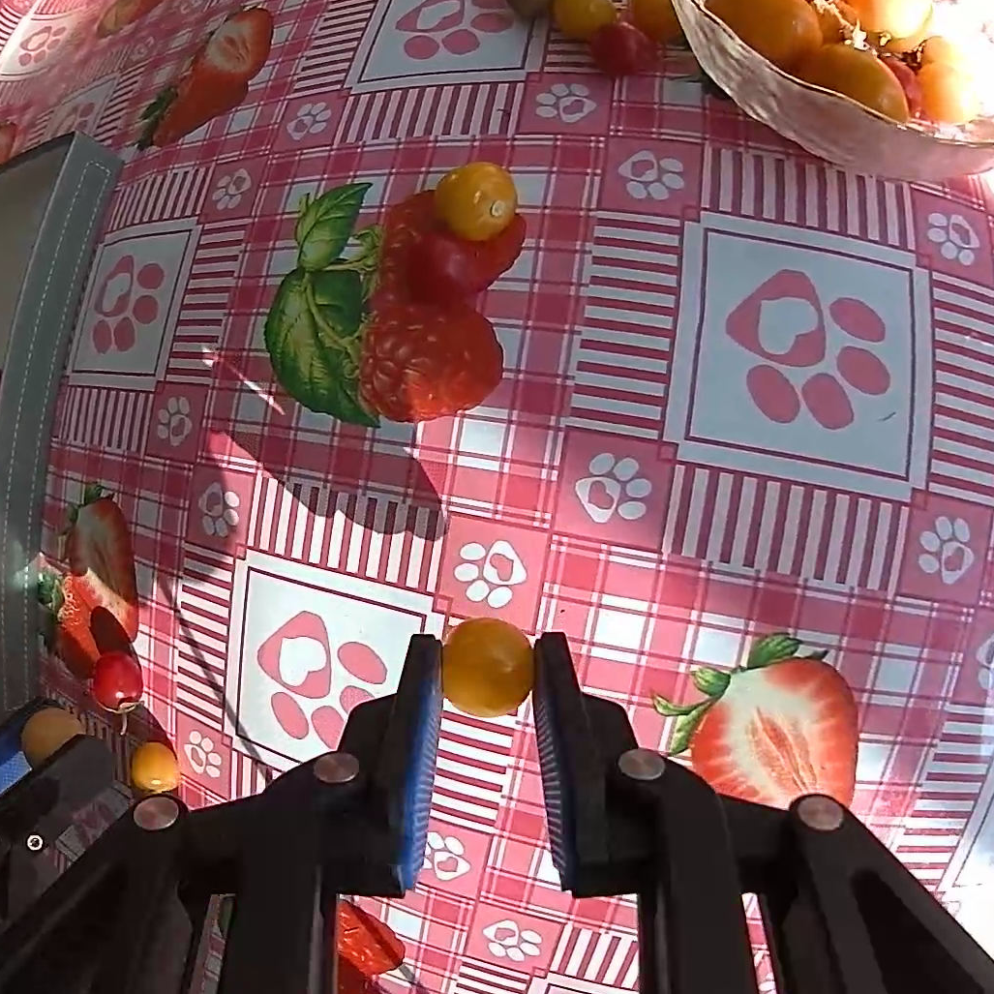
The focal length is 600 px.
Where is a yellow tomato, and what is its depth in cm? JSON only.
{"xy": [487, 665], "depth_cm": 11.9}
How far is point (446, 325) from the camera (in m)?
0.173
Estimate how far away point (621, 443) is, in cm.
15.7
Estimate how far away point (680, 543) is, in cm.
15.3
